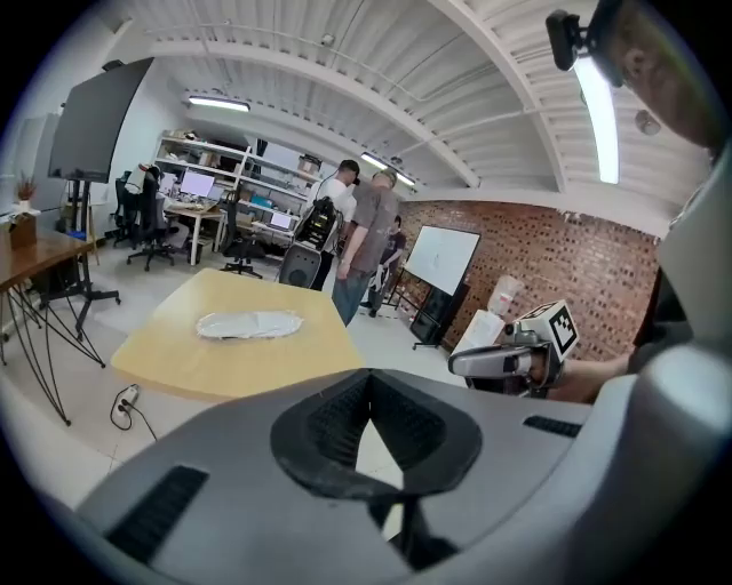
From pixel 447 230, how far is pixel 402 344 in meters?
1.891

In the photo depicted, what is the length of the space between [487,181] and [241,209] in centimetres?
462.6

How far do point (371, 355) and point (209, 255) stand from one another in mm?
3084

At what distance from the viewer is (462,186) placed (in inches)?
123.00

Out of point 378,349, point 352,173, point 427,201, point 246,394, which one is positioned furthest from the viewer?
point 427,201

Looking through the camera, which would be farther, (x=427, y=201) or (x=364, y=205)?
(x=427, y=201)

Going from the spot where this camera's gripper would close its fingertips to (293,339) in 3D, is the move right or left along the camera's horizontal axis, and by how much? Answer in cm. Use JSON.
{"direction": "left", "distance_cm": 22.7}

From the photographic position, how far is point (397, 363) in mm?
1853

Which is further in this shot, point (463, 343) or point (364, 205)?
point (463, 343)

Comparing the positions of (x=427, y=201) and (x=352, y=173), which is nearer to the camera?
(x=352, y=173)

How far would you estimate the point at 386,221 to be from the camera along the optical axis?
4.151ft

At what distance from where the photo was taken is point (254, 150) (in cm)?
402.0

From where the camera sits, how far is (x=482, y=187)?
2616 mm

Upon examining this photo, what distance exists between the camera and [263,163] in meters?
2.586

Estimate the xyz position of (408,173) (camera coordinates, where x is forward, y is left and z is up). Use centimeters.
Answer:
(360.2, -97.2, 267.6)

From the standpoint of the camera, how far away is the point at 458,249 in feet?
7.518

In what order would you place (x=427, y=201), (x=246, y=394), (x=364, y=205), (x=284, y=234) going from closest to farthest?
(x=246, y=394), (x=364, y=205), (x=284, y=234), (x=427, y=201)

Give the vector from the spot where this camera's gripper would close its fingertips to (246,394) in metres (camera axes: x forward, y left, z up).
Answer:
(0.151, 0.243, -0.158)

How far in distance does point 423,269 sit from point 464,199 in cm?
165.1

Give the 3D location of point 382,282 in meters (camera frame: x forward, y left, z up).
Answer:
(2.719, -0.235, 0.052)

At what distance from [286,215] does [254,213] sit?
2.302 ft

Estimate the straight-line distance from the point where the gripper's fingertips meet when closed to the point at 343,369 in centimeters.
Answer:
38.2

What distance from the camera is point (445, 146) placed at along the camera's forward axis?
212.6cm

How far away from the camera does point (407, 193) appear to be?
4286 mm

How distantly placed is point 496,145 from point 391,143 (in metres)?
1.848

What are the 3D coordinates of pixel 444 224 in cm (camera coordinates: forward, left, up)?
(319.7, -153.7, 123.9)

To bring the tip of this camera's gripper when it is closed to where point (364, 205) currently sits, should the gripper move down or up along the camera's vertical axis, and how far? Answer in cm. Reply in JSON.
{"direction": "up", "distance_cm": 63.3}
